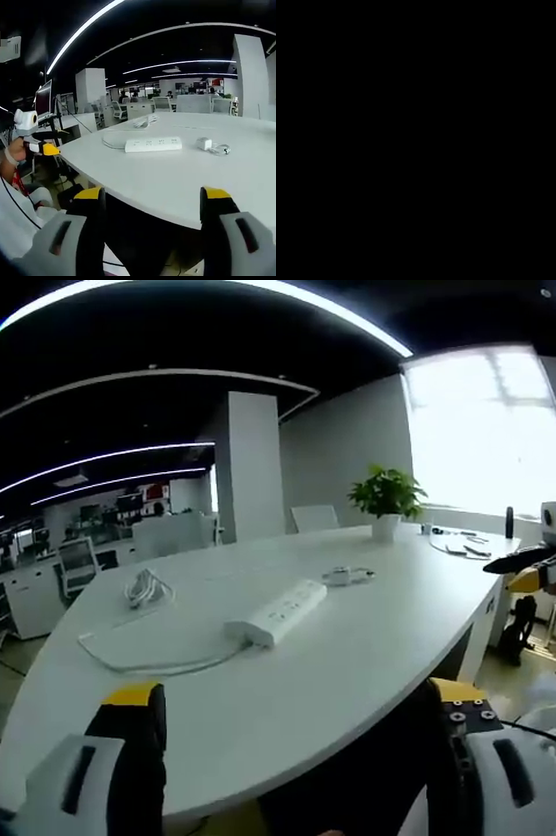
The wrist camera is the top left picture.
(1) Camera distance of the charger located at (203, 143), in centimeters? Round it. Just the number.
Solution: 37
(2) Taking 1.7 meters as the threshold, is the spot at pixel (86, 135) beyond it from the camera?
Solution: No
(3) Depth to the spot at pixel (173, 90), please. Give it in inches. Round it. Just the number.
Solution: 192
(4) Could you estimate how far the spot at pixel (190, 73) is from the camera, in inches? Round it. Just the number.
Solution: 179
